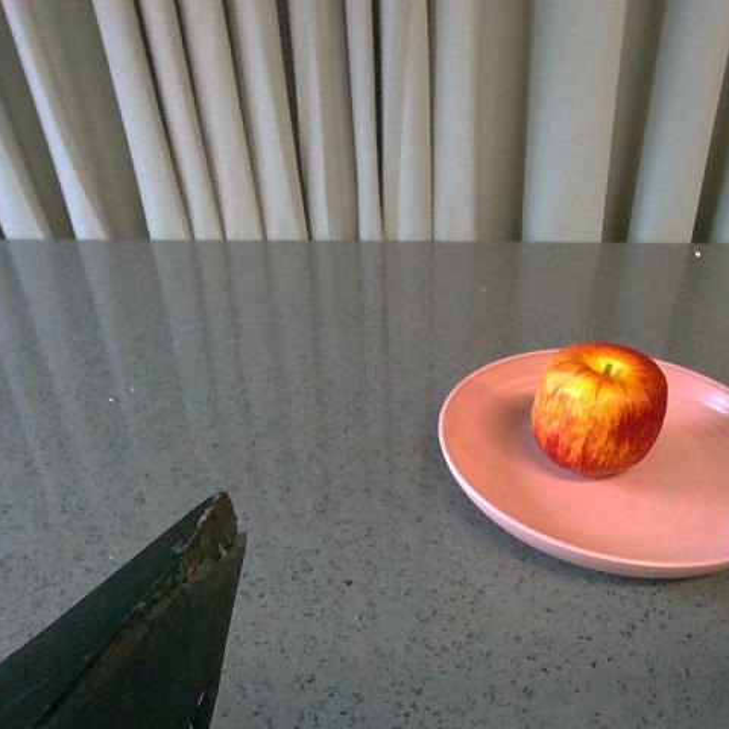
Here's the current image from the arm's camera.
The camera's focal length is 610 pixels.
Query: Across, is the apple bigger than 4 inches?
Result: No
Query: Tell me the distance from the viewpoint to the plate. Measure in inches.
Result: 12.3
